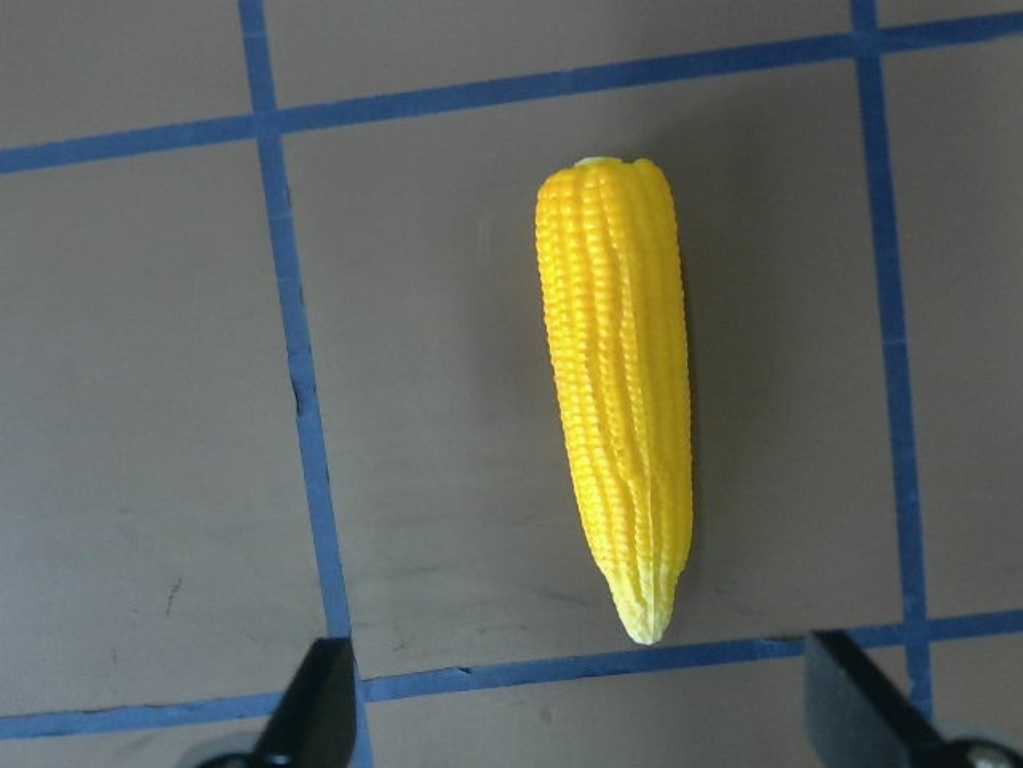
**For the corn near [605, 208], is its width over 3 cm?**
yes

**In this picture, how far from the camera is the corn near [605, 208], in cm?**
25.8

